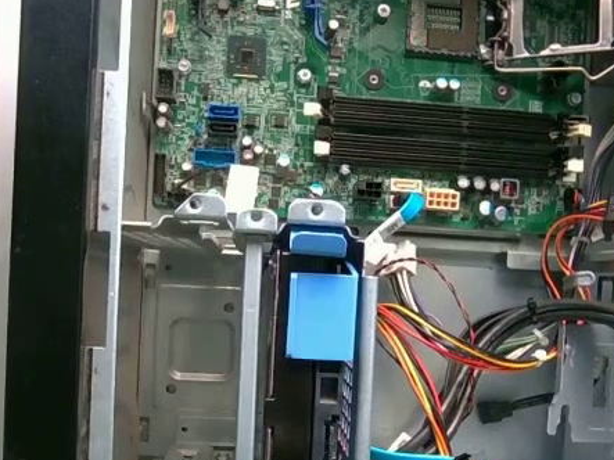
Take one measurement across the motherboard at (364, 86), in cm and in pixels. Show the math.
Physical size: about 24.1 cm
Opposite edges: (156, 82), (582, 91)
Size in the image = sqrt((582 - 156)^2 + (91 - 82)^2) = 426 px
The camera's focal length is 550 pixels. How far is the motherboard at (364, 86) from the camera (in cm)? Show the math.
Distance from the camera = focal length * physical size / size in the image = 550 * 24.1 / 426 = 31.1 cm
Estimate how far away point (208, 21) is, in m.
0.298
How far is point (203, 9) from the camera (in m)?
0.285
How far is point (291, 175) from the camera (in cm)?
30.0
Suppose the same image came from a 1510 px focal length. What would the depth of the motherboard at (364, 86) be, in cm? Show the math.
Distance from the camera = focal length * physical size / size in the image = 1510 * 24.1 / 426 = 85.4 cm
